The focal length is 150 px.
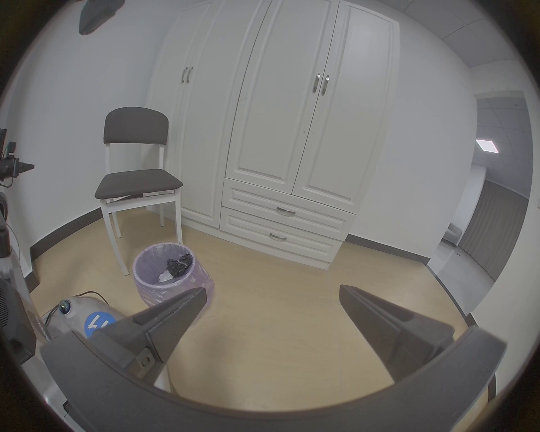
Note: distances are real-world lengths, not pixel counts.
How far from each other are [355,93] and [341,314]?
114.3 cm

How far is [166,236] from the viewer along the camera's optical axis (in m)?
0.871

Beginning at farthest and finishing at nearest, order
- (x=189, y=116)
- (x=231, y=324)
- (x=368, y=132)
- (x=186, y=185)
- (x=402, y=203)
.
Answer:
(x=402, y=203) → (x=186, y=185) → (x=189, y=116) → (x=368, y=132) → (x=231, y=324)

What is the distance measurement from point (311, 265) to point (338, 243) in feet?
0.797

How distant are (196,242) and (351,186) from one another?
101.1cm

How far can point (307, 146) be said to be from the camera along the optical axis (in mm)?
681

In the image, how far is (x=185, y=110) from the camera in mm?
697

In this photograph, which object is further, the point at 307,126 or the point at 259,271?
the point at 259,271

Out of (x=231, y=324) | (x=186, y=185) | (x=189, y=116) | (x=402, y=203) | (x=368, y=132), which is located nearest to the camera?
(x=231, y=324)

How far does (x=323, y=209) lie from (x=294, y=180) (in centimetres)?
22.9

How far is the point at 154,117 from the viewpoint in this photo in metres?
0.607

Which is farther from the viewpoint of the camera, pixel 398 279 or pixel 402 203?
pixel 402 203

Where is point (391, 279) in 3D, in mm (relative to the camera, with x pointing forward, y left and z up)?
(964, -1045, -542)

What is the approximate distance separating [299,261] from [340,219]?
394mm

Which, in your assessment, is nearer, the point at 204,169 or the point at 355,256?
the point at 204,169

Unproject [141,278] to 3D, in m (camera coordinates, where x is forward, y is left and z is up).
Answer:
(0.370, 0.438, -0.209)

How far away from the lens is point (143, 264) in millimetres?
421

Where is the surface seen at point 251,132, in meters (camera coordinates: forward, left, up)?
(0.701, 0.094, 0.440)

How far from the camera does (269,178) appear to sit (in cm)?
78.0

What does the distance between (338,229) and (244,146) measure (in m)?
0.716

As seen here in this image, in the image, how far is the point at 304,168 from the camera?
72.7 cm

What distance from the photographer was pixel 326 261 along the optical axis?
0.914 metres

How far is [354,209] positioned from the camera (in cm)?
75.0
